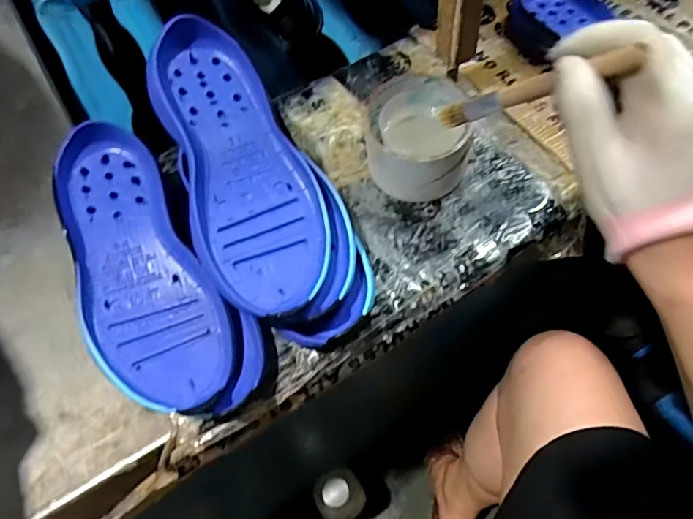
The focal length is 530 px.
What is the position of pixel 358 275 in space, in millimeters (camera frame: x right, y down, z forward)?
(9, 11, 366)

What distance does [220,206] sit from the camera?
341 millimetres

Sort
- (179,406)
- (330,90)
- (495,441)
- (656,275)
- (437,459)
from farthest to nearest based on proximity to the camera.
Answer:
(437,459) > (495,441) > (330,90) > (179,406) > (656,275)

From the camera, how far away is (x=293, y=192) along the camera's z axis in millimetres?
356

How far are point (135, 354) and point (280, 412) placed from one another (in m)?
0.103

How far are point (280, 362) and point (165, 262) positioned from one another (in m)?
0.103

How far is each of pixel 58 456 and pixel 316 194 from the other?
24.2 cm

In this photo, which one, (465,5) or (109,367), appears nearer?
(109,367)

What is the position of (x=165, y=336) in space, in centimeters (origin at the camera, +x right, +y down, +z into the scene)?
(-11.7, 5.0, 34.5)

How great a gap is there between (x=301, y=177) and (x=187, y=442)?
0.623ft

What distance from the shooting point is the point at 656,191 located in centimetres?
23.9

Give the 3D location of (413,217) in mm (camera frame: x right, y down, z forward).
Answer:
(52, -33, 410)

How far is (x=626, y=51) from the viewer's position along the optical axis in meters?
0.231

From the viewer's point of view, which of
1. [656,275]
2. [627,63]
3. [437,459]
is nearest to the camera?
[627,63]

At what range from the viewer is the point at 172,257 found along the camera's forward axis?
1.173ft

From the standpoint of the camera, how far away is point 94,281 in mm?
348

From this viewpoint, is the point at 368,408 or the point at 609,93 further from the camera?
the point at 368,408

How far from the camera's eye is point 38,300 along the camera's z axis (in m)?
0.409

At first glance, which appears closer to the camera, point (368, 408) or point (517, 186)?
point (517, 186)

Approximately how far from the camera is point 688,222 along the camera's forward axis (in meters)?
0.240

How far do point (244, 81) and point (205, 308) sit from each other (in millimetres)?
156

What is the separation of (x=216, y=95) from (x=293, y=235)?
10.9cm

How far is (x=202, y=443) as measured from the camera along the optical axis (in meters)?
0.347
